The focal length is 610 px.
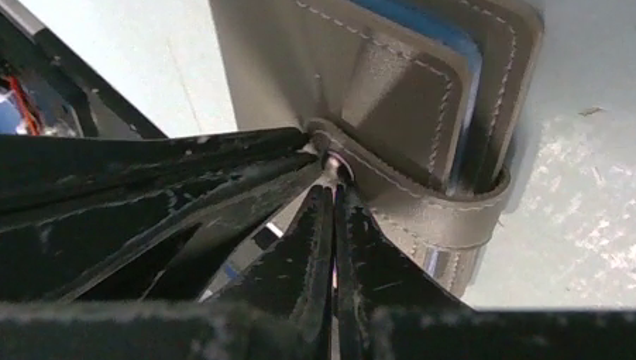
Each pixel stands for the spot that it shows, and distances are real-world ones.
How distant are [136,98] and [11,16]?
11.1cm

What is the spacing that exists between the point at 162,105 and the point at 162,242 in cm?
14.7

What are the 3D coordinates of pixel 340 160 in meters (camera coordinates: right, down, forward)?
(0.005, -0.005, 0.140)

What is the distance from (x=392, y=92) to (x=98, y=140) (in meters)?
0.057

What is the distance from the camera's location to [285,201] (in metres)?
0.149

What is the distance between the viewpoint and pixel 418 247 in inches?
5.76

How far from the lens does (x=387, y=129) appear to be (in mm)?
125

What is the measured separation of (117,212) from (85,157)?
13mm

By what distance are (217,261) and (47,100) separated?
0.245 meters

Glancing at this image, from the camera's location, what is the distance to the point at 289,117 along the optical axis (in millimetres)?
150

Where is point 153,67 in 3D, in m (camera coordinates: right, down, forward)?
(-0.065, -0.045, 0.238)

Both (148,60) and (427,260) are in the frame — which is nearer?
(427,260)

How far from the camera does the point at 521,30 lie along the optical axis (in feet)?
0.336

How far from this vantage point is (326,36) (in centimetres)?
11.9

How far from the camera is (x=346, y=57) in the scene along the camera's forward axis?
119 millimetres

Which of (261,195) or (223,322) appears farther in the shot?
(261,195)

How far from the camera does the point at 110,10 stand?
9.09 inches

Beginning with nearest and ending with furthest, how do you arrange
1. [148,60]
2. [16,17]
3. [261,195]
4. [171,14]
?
[261,195] < [171,14] < [148,60] < [16,17]

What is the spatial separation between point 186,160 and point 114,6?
129mm

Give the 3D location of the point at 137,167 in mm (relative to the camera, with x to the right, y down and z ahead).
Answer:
(-34, -3, 117)

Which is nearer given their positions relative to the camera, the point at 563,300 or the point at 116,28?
the point at 563,300

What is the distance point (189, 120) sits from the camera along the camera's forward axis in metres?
0.247

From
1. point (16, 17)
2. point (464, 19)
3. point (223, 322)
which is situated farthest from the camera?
point (16, 17)
